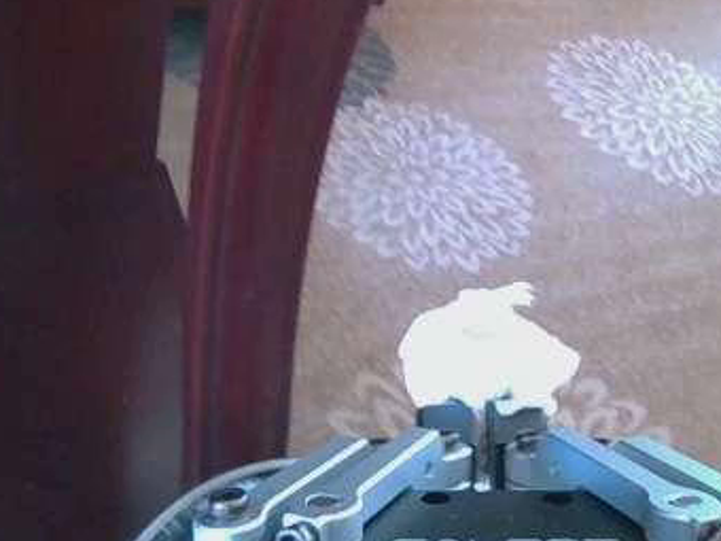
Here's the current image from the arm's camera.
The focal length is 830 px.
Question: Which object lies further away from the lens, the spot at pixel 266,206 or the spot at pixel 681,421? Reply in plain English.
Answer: I think the spot at pixel 681,421.

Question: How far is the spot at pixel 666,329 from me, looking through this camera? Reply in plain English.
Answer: Approximately 102.0 cm.

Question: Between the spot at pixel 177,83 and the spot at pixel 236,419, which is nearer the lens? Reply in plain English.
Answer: Closer: the spot at pixel 236,419

